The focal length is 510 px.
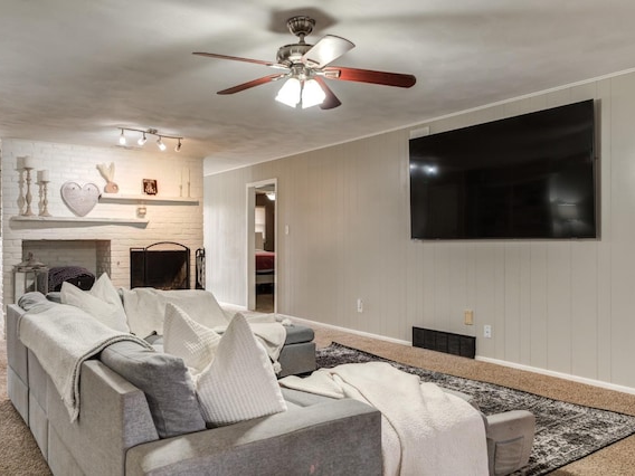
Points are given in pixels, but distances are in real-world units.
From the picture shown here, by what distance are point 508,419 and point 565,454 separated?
0.75m

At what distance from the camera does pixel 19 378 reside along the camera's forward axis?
122 inches

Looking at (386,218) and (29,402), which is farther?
(386,218)

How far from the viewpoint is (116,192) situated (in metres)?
6.56

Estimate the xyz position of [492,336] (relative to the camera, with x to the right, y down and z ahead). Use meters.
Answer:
(1.57, 0.89, 4.65)

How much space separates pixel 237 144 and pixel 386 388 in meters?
4.68

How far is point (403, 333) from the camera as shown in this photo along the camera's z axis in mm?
5488

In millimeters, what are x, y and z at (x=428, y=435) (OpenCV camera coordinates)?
(411, 730, 1909)

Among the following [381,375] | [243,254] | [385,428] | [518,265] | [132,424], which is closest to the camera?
[132,424]

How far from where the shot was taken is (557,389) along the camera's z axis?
384 centimetres

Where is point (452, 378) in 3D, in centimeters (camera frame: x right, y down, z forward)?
(107, 111, 410)

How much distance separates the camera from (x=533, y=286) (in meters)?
4.33

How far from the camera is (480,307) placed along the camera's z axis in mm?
4737

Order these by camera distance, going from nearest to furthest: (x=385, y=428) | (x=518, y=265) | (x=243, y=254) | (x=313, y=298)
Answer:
(x=385, y=428)
(x=518, y=265)
(x=313, y=298)
(x=243, y=254)

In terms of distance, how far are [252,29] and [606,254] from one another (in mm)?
3009

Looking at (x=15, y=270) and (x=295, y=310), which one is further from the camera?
(x=295, y=310)

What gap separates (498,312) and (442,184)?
1290 mm

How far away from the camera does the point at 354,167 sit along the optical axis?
6045mm

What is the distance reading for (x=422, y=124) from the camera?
523 cm

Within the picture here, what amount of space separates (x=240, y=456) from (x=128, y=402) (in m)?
0.36

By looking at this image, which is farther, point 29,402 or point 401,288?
point 401,288

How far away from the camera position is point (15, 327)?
10.5 feet

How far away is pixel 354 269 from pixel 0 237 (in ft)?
13.9
